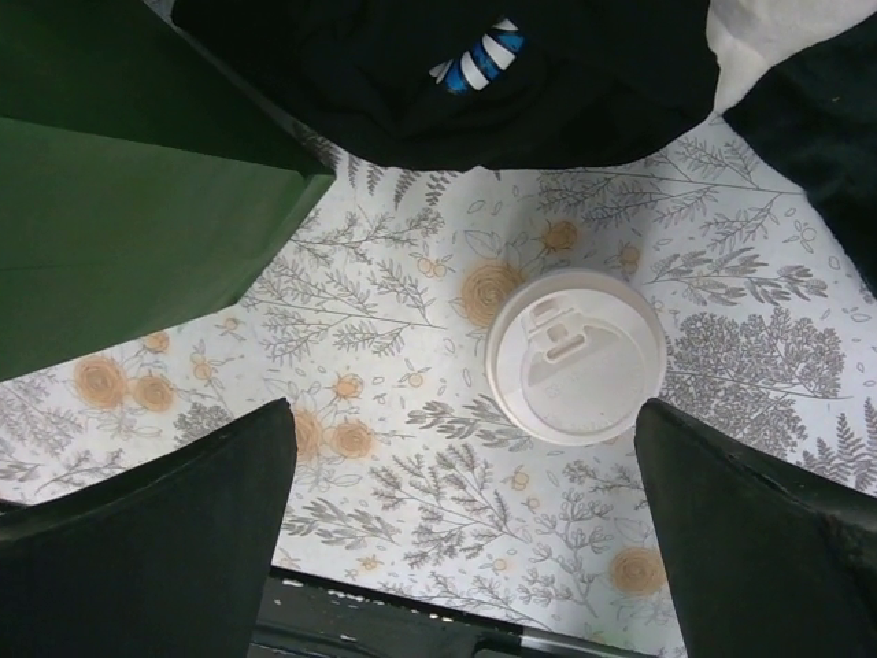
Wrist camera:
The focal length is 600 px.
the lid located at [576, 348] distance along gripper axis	96 millimeters
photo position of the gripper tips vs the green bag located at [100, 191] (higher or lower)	lower
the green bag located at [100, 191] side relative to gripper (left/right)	left
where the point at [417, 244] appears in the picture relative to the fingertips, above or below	above
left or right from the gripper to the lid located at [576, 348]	right
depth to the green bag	176 millimeters
